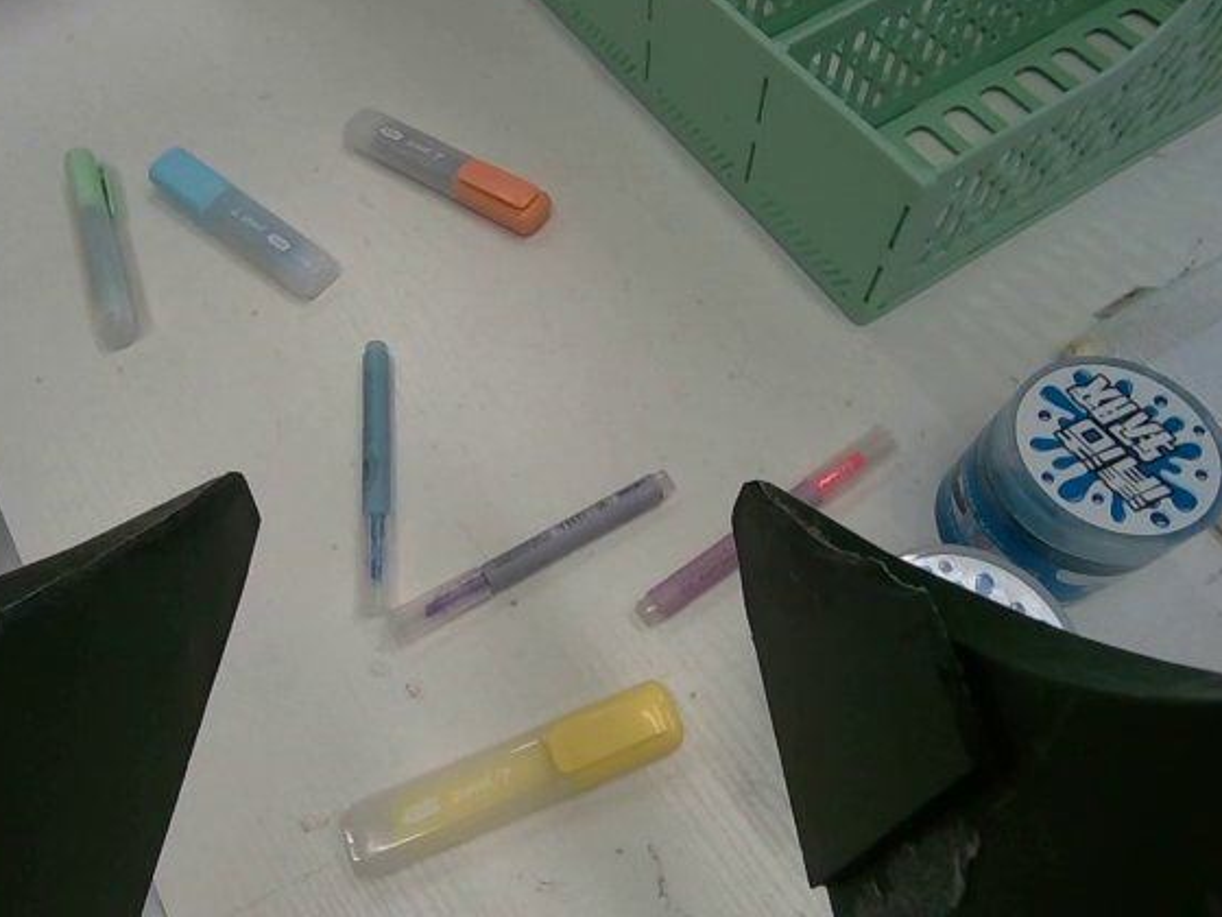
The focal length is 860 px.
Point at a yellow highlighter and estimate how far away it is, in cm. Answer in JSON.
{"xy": [518, 773], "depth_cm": 28.3}
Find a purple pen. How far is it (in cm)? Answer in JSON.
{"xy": [529, 557], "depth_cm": 32.6}
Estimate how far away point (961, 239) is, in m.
0.349
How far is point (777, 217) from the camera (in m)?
0.381
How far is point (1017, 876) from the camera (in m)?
0.069
